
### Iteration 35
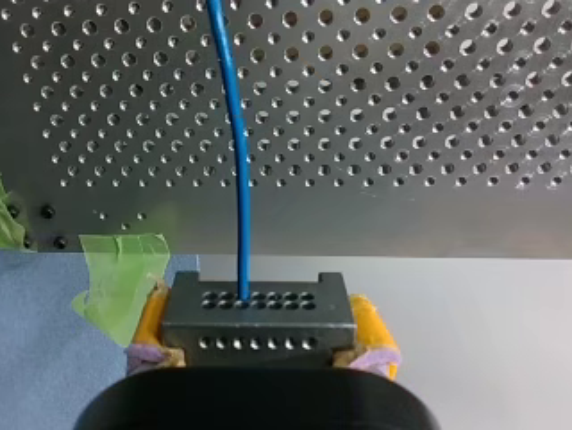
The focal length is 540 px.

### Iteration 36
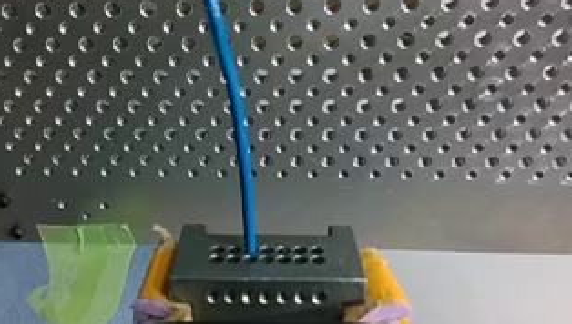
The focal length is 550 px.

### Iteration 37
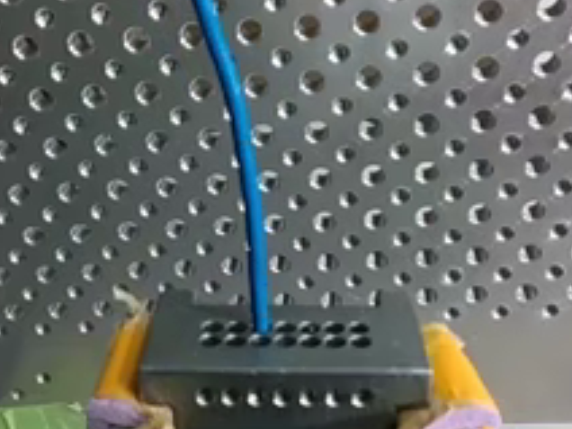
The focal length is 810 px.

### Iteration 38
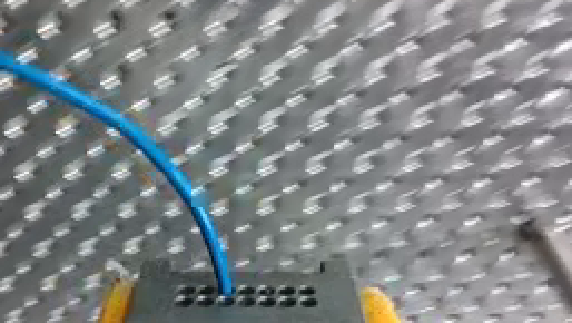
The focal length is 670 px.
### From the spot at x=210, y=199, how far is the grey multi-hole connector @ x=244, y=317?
6.8 in.

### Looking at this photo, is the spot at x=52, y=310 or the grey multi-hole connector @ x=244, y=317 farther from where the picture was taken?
The spot at x=52, y=310.

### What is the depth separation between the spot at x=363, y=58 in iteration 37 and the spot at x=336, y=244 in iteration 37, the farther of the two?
1.7 in.

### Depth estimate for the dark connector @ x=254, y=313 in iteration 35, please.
4.6 in.

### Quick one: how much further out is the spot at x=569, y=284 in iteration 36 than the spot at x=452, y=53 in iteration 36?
3.9 in.

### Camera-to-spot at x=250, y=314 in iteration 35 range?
4.5 in.

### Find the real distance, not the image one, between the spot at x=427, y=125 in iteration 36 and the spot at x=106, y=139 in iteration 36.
8.0 in.

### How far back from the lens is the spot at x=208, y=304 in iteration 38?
4.7 in.

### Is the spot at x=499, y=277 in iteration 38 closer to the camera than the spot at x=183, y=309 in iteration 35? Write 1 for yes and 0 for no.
0

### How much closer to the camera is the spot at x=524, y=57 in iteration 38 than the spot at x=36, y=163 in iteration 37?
2.1 in.

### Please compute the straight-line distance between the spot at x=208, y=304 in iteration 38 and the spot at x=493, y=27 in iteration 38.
7.1 in.

